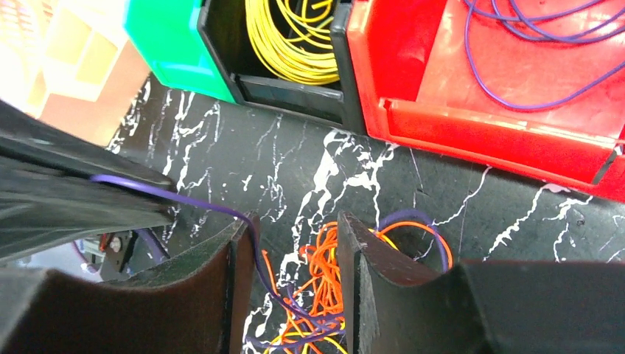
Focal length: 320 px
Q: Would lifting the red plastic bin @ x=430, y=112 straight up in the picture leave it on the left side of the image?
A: no
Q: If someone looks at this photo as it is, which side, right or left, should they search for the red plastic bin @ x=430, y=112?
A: right
